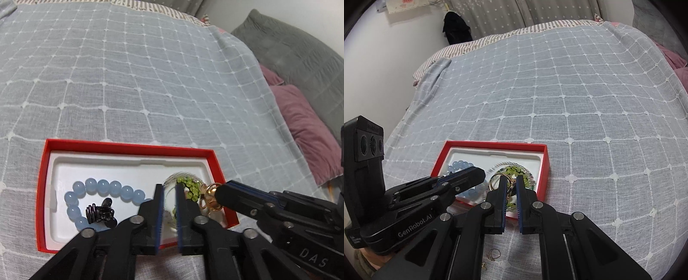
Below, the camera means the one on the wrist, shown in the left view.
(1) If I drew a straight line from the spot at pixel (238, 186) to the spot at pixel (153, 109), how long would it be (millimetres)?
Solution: roughly 211 mm
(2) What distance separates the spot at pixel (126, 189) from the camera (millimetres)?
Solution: roughly 130 mm
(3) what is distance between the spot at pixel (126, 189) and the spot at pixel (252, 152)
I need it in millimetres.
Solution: roughly 309 mm
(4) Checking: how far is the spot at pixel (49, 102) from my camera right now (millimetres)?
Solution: roughly 190 mm
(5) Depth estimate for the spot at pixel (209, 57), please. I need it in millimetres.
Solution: roughly 588 mm
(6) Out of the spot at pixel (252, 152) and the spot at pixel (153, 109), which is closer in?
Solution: the spot at pixel (153, 109)
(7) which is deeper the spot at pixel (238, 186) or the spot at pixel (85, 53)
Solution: the spot at pixel (85, 53)
